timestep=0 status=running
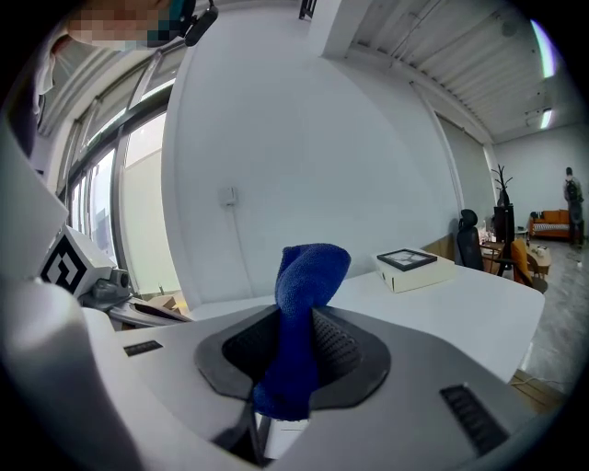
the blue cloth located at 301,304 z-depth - 0.098 metres
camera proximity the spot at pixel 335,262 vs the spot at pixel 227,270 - The spot at pixel 335,262
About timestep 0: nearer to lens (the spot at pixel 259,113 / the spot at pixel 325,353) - The spot at pixel 325,353
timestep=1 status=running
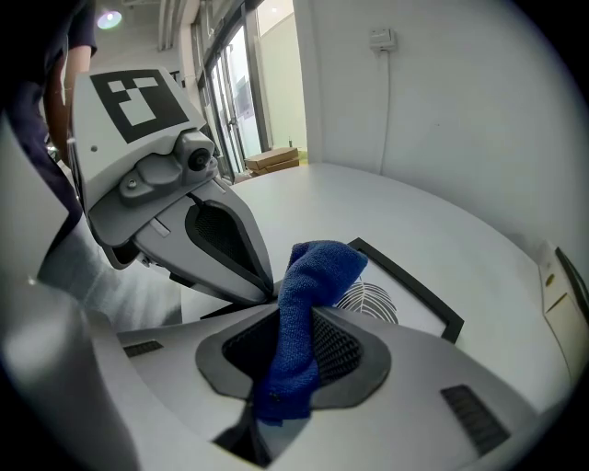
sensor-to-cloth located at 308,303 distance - 0.101 metres
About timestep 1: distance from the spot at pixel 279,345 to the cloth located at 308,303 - 0.039 metres
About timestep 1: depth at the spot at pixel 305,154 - 0.758 metres
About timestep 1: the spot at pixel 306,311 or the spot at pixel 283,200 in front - The spot at pixel 306,311
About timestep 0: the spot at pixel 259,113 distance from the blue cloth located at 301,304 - 0.909 metres
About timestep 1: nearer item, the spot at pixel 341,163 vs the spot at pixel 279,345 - The spot at pixel 279,345
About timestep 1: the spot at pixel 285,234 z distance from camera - 0.212 metres
